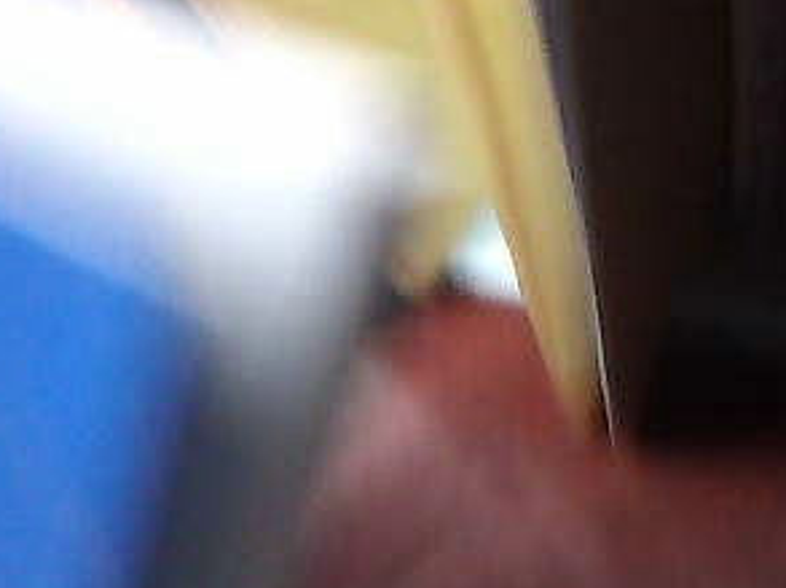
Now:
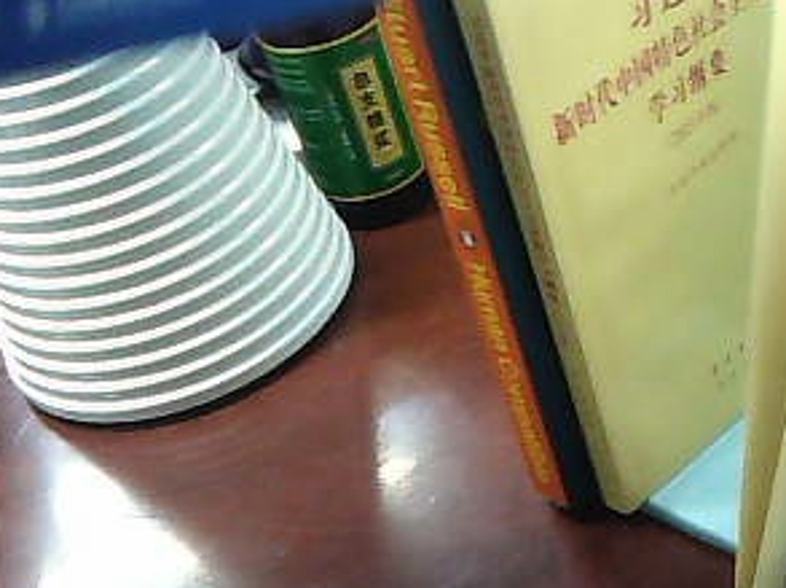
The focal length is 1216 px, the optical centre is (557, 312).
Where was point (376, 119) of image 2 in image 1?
out of view
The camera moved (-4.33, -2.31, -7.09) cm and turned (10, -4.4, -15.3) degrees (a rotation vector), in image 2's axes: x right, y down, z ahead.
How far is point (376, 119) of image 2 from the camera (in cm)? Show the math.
Match in image 1: out of view, so can't triangulate
Depth ≈ 59.8 cm
